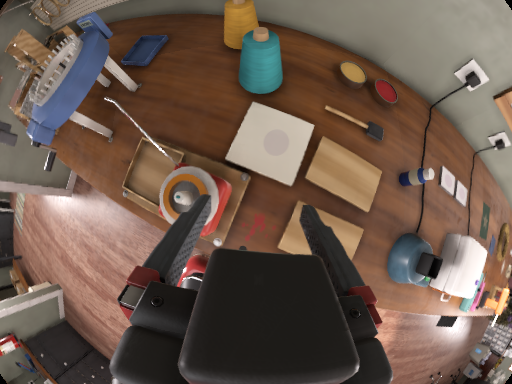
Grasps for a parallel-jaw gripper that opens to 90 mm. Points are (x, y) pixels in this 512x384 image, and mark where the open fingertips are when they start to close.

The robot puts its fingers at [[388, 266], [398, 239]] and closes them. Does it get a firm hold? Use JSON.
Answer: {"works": false, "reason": "misses"}

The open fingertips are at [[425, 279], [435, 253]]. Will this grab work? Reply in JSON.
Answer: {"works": true}

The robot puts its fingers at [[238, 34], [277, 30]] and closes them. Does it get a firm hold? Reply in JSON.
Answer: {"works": false, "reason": "slips"}

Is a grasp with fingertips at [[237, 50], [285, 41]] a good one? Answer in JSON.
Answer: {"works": true}

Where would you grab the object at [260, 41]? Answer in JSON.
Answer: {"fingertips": [[237, 47], [284, 47]]}

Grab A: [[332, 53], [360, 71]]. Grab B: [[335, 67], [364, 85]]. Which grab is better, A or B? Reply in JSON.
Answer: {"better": "B", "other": "slips"}

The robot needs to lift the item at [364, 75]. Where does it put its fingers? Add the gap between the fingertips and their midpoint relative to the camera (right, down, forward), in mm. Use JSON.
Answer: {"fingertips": [[335, 66], [364, 87]], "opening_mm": 90, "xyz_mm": [240, -294, 379]}

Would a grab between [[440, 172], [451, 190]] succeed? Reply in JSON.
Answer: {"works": false, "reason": "too_narrow"}

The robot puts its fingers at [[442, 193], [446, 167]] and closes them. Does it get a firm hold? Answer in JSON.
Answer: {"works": true}

